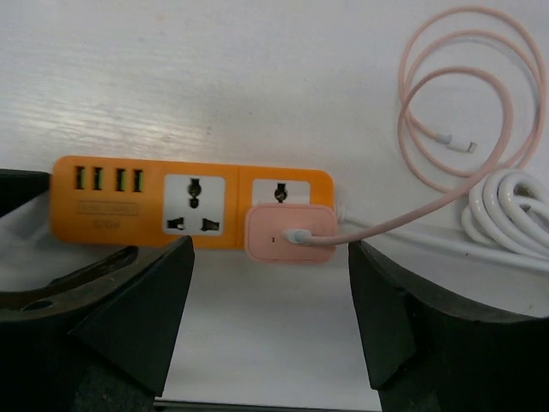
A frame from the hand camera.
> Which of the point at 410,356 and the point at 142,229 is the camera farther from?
The point at 142,229.
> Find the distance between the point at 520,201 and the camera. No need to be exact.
21 cm.
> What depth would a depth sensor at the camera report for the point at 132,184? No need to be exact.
19 cm.
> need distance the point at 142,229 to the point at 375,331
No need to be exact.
14 cm.
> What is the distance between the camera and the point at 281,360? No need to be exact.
23 cm.
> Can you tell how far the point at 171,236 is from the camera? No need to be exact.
19 cm.
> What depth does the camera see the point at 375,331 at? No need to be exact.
11 cm.
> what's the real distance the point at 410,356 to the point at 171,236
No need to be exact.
15 cm.
